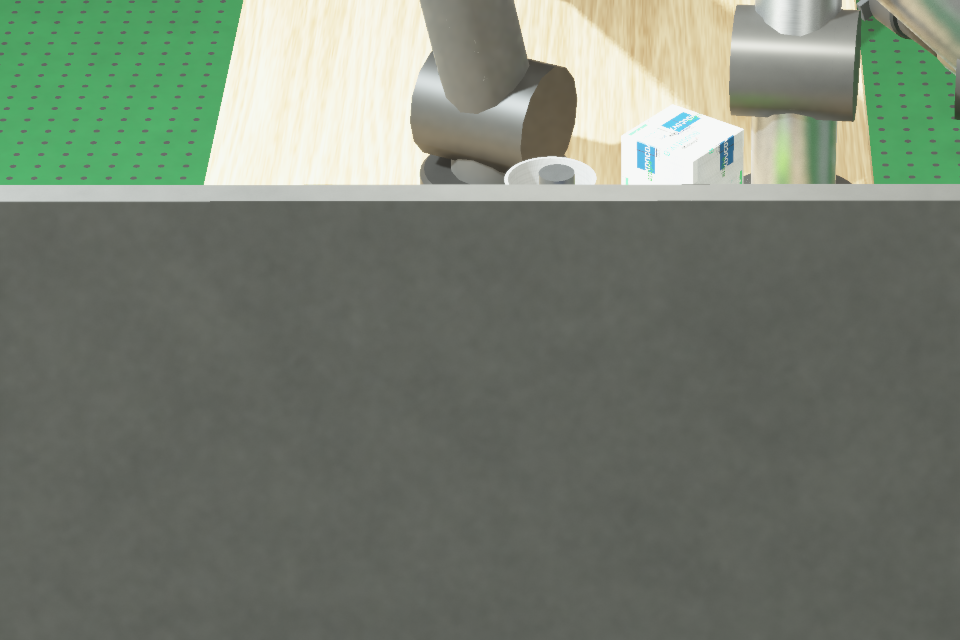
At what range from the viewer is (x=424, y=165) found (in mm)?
3424

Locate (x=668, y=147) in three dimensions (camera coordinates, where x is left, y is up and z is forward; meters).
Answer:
(-0.153, 0.140, 3.071)

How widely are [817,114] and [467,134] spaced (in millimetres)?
314

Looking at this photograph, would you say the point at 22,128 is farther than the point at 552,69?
Yes

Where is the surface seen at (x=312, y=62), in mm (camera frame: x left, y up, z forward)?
(163, 250, 3682)

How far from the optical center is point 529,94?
10.900 ft

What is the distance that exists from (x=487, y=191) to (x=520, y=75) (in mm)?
1103

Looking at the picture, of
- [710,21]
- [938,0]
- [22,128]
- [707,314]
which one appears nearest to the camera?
[707,314]

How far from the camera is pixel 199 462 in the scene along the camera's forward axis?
2.329 metres

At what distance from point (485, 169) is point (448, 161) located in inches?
2.48

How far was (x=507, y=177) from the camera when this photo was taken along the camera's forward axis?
10.753 feet

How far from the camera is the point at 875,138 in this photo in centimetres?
496.2

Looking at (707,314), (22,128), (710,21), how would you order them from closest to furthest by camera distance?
(707,314)
(710,21)
(22,128)

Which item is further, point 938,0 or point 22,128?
point 22,128

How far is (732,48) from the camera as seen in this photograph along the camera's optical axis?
3245 mm

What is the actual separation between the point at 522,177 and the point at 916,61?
1941 millimetres

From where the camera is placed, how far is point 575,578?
2.362 meters

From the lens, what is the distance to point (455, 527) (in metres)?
2.346

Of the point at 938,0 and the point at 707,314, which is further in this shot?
the point at 938,0

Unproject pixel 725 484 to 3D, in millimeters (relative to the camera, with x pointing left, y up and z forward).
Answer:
(-150, -101, 2322)

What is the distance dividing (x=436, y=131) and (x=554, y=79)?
115mm

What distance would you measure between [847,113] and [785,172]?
0.082 metres

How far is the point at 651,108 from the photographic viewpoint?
3.583 m
